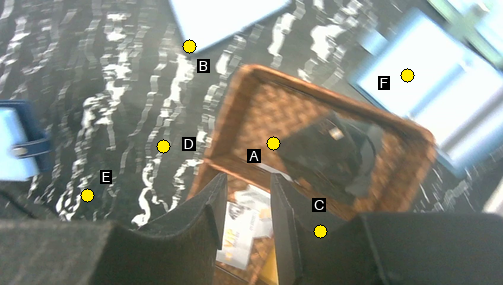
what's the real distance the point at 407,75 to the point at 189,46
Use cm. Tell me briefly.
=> Around 27 cm.
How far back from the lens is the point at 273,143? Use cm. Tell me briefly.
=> I'd estimate 33 cm.
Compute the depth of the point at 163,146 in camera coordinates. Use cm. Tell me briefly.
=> The camera is 37 cm from the point at 163,146.
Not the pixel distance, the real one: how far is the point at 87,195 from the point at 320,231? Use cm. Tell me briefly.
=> Roughly 45 cm.
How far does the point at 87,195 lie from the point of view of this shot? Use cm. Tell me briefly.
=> 41 cm.
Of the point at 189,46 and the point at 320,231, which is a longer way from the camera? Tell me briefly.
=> The point at 189,46, it's more distant.
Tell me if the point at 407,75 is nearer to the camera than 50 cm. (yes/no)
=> yes
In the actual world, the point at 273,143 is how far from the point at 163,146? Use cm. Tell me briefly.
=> Estimated: 16 cm.
